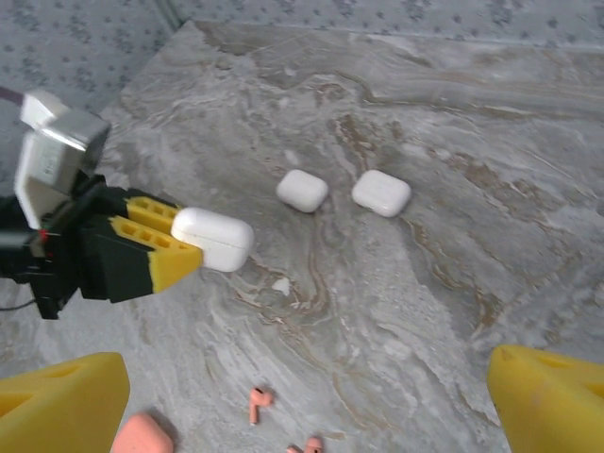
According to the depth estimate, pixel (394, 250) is 0.38m from the camera.
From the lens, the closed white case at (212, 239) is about 0.27m away.
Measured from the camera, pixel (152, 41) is 0.79m away.
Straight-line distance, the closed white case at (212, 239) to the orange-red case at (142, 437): 0.22m.
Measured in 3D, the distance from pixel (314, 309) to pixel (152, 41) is 0.73m.
